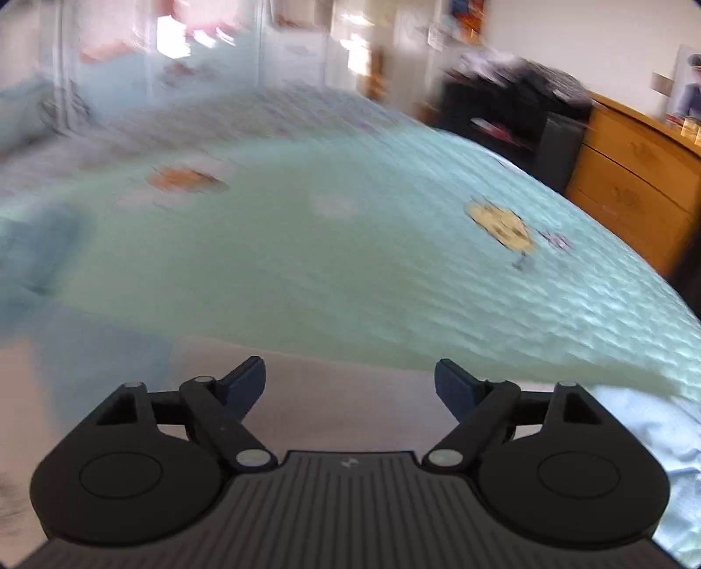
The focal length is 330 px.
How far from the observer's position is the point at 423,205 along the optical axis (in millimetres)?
395

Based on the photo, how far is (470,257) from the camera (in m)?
0.31

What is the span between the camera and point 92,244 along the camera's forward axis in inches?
11.48

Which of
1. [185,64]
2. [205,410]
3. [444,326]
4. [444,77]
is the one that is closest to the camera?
[205,410]

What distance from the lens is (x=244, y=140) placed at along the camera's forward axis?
1.955 feet

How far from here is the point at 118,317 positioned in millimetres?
215

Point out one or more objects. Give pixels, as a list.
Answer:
- wooden dresser (635, 175)

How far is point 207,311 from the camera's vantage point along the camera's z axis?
23.5 centimetres

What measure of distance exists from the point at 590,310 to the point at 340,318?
0.24 meters

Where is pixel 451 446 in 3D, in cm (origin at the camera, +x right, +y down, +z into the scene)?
(2.1, 3.4, 6.1)

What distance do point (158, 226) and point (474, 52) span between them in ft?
7.59

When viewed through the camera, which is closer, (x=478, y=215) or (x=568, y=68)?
(x=478, y=215)

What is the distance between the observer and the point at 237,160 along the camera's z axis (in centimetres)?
50.0

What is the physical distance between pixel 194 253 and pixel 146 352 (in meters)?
0.13

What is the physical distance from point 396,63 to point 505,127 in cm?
171.2

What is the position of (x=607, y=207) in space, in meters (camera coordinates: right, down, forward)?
(0.822, -0.253, 0.792)

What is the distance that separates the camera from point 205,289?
25.5 cm

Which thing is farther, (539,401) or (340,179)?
(340,179)
